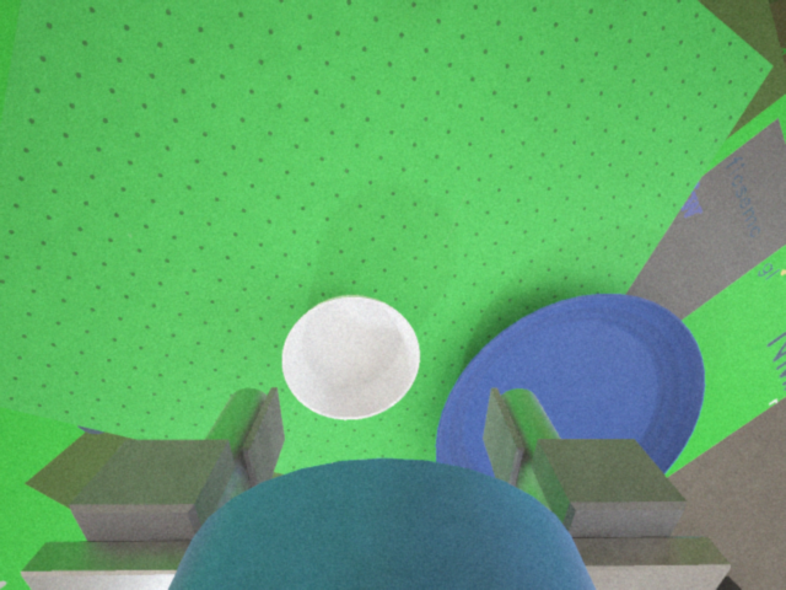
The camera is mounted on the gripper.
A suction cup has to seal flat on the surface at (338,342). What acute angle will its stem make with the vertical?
0 deg
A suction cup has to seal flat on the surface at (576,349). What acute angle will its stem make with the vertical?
0 deg
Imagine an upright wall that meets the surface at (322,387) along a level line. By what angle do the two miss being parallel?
20 deg
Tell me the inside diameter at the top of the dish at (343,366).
2 inches
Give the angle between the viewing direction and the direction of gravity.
20 deg
